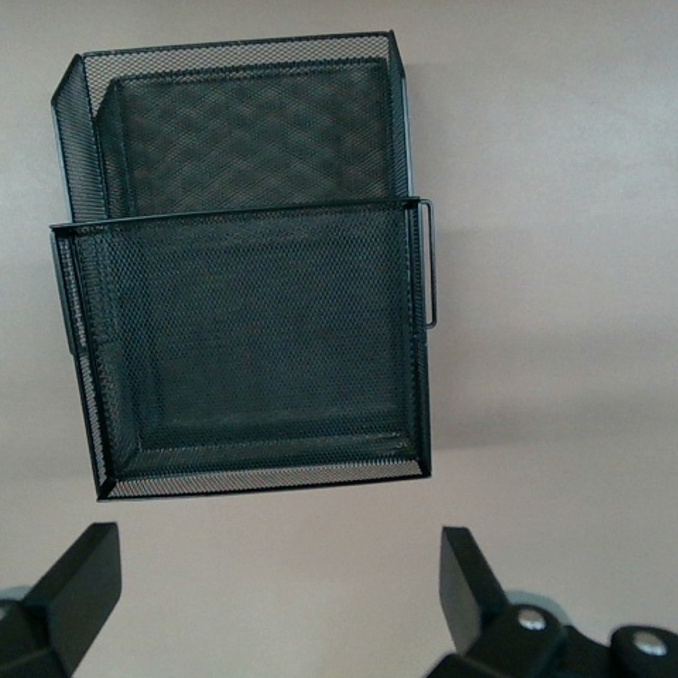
How wide does the basket at (240, 254) measure?
A: 52.1 centimetres B: 6.0 centimetres C: 12.3 centimetres D: 25.3 centimetres
D: 25.3 centimetres

